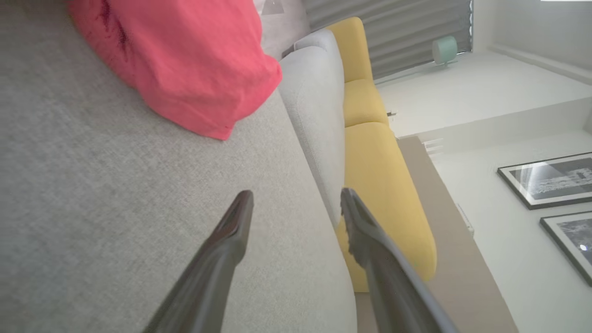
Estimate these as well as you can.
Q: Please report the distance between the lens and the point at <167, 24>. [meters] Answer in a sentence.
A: In camera coordinates, the point at <167, 24> has a depth of 0.106 m.
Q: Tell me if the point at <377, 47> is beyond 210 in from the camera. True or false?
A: False
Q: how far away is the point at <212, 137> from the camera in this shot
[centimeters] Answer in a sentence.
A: The depth of the point at <212, 137> is 19.4 cm.
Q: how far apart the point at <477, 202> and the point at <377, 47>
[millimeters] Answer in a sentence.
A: The direct distance between the point at <477, 202> and the point at <377, 47> works out to 2766 mm.
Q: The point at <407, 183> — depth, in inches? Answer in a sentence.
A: The point at <407, 183> has a depth from the camera of 43.7 in.
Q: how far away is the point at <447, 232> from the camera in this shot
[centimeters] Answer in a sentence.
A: The point at <447, 232> appears at a camera distance of 118.1 cm.
